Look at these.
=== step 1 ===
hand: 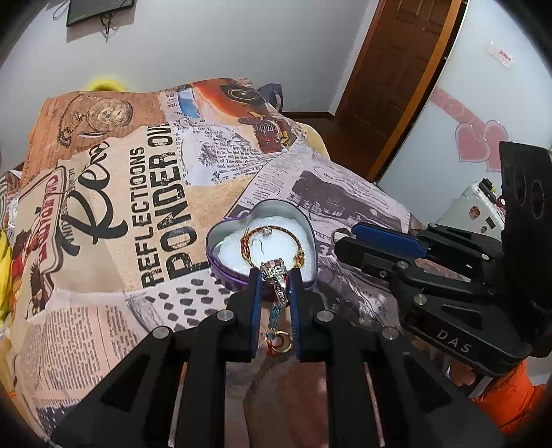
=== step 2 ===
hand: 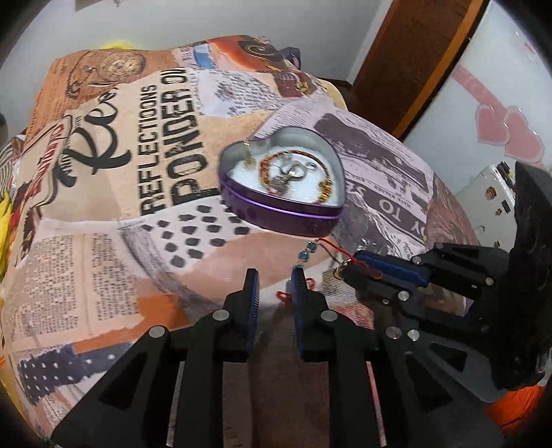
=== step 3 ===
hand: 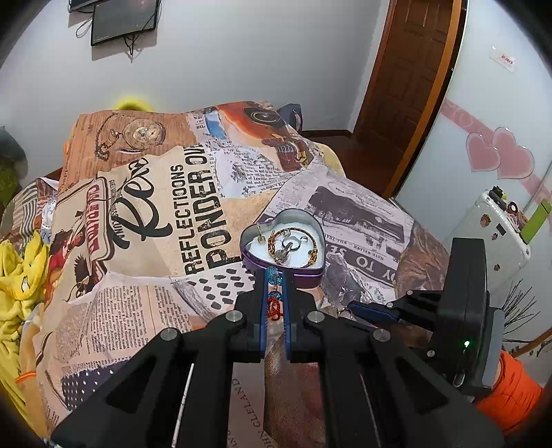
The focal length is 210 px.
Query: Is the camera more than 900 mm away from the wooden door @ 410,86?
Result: yes
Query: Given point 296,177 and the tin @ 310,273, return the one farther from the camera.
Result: point 296,177
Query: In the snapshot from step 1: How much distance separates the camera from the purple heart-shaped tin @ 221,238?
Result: 189 mm
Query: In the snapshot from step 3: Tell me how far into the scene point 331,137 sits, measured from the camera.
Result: 2064 mm
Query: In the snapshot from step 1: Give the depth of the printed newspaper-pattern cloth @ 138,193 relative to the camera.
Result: 223 mm
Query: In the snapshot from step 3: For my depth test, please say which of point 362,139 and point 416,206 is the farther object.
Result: point 362,139
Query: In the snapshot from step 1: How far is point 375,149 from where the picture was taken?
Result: 1756 mm
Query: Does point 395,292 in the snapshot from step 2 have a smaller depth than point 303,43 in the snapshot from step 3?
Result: yes
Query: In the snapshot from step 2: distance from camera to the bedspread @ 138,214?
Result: 146 mm
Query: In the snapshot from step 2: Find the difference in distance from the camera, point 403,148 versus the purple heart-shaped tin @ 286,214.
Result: 132 mm
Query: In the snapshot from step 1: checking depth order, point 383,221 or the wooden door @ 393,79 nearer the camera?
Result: point 383,221
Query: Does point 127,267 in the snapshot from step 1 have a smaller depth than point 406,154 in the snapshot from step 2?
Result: yes
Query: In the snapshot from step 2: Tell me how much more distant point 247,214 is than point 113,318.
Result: 75 mm
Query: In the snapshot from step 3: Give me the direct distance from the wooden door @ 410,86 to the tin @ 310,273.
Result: 1979 mm
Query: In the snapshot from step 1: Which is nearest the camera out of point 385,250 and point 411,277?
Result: point 411,277
